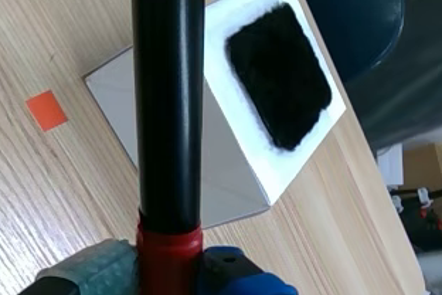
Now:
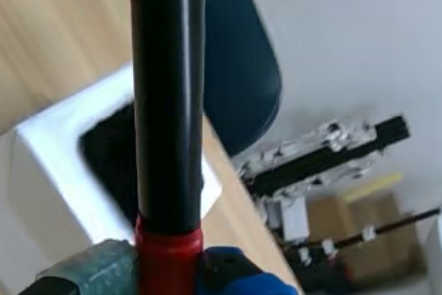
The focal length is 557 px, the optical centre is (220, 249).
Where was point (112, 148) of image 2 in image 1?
[254, 55]
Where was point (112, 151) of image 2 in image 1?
[254, 58]
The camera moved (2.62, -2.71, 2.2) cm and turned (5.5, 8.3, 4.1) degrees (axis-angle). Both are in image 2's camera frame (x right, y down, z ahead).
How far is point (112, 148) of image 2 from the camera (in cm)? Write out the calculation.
Same point in image 1: (254, 55)
Lens distortion: small
Without the rotation = (254, 55) rotated by (-5.5, -8.3, -4.1) degrees = (162, 114)
Parallax in x = 162 − 112 = 50 px
Pixels from centre = 162 − 220 = -58 px
Depth = (focal length × move right − pixels from centre × move ahead) / parallax = (557 × 2.62 − (-58) × 2.2) / 50 = (1459.34 − (-127.6)) / 50 = 1586.94 / 50 = 31.7 cm
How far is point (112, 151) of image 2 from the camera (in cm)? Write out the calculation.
Same point in image 1: (254, 58)
Lens distortion: small
Without the rotation = (254, 58) rotated by (-5.5, -8.3, -4.1) degrees = (162, 117)
Parallax in x = 162 − 112 = 50 px
Pixels from centre = 162 − 220 = -58 px
Depth = (focal length × move right − pixels from centre × move ahead) / parallax = (557 × 2.62 − (-58) × 2.2) / 50 = (1459.34 − (-127.6)) / 50 = 1586.94 / 50 = 31.7 cm
